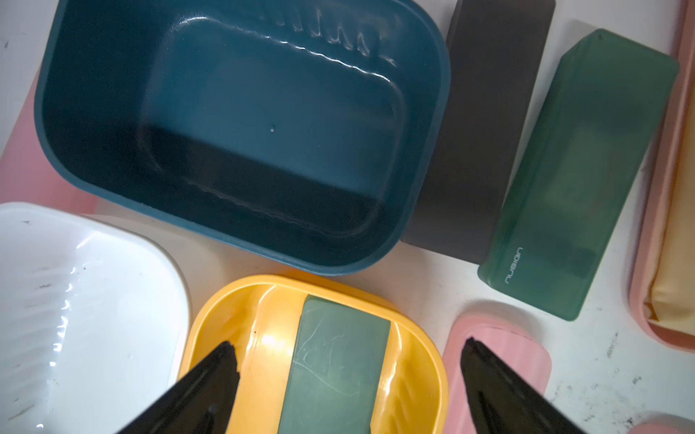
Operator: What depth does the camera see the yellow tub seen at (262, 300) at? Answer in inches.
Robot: 8.3
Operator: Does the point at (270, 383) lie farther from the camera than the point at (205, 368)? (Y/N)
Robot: Y
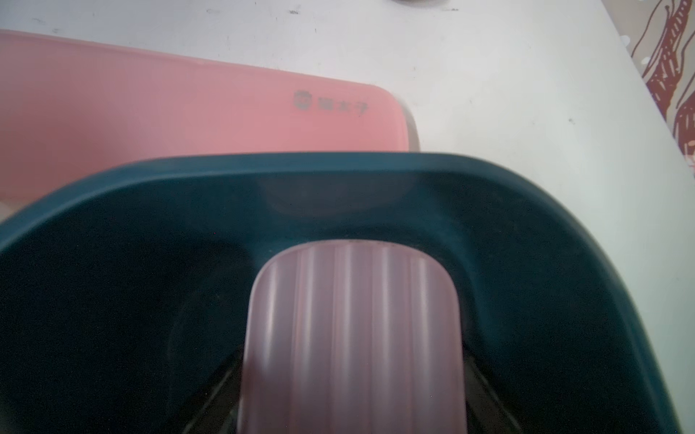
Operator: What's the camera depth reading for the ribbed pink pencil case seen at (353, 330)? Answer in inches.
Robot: 2.8
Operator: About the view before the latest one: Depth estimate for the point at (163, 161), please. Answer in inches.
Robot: 8.3
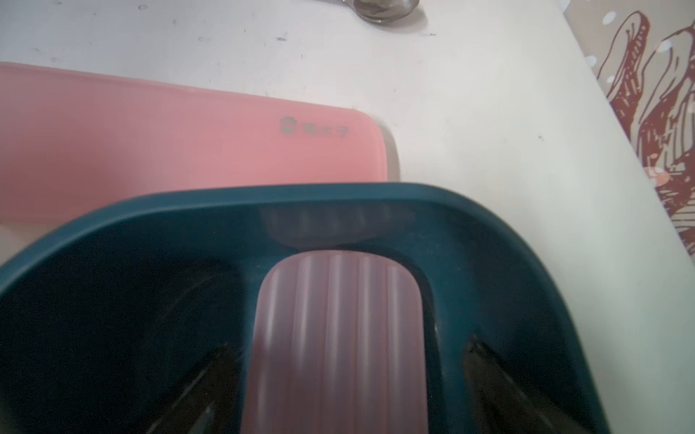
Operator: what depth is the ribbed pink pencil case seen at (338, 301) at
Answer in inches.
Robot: 4.1
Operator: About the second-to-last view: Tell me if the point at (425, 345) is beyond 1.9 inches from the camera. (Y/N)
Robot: Y
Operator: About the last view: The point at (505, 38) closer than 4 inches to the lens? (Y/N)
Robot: N
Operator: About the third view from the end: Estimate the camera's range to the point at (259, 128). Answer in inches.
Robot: 8.2
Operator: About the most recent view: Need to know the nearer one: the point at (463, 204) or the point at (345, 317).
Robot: point at (463, 204)
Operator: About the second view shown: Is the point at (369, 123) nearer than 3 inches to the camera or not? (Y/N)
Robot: N
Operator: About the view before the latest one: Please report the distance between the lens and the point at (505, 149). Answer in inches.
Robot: 6.2
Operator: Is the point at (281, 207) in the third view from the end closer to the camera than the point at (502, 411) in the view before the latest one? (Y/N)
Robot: N
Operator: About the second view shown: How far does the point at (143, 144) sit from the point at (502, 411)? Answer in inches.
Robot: 6.3
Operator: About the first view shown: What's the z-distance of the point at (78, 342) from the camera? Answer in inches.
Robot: 8.6
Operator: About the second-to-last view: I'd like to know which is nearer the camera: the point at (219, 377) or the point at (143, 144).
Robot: point at (219, 377)
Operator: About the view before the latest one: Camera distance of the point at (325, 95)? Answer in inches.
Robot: 5.8
